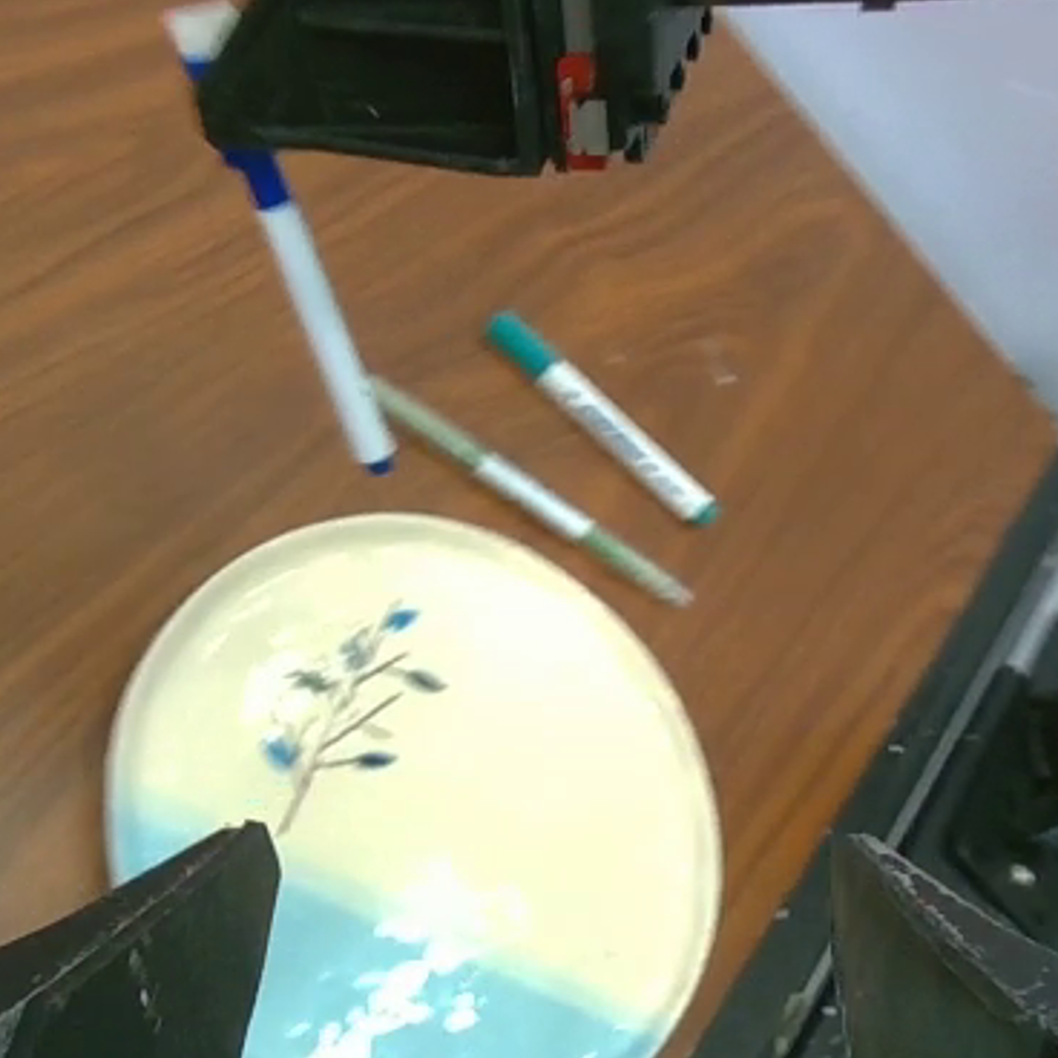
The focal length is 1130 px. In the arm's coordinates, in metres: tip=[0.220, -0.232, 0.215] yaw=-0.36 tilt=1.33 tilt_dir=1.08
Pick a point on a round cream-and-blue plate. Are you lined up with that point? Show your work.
Round cream-and-blue plate: at (536, 1039)
Spot straight below the gripper: (199, 1043)
Error right in the image ~ 0.101 m
Error up in the image ~ 0.008 m
Image right, in the arm's axes = (cos(yaw), sin(yaw)) = (cos(-0.36), sin(-0.36)) = (0.936, -0.352)
Image up, in the arm's axes = (-sin(yaw), cos(yaw)) = (0.352, 0.936)
Move = error right * image right + error up * image up = 0.101 * (0.936, -0.352) + 0.008 * (0.352, 0.936) = (0.097, -0.028) m
New position = tip + move = (0.220, -0.232) + (0.097, -0.028) = (0.317, -0.260) m
Length of the move = sqrt(0.097**2 + (-0.028)**2) = 0.101 m
Lined up (within 0.02 m)? 0.101 >= 0.02, so no
